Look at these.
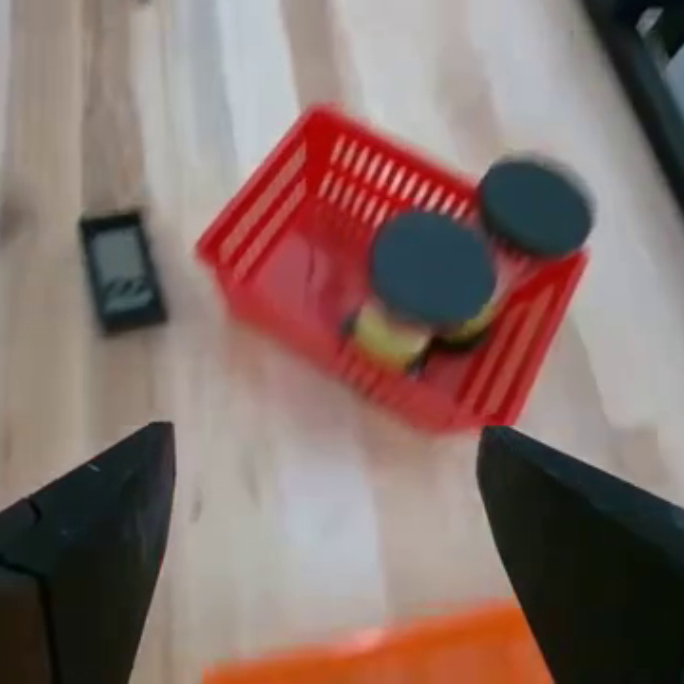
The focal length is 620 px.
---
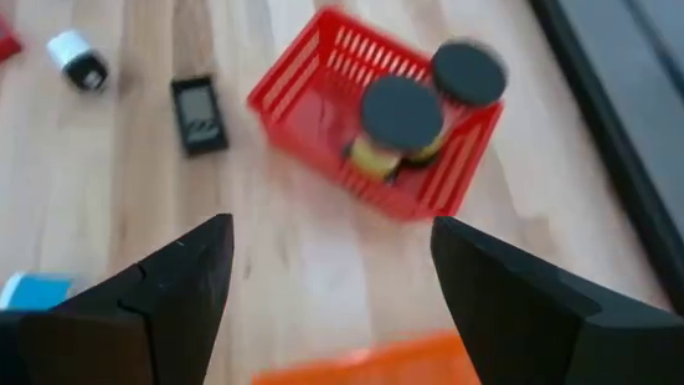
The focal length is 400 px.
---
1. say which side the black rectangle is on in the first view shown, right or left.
Left
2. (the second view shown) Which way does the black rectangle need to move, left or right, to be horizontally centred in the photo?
Right
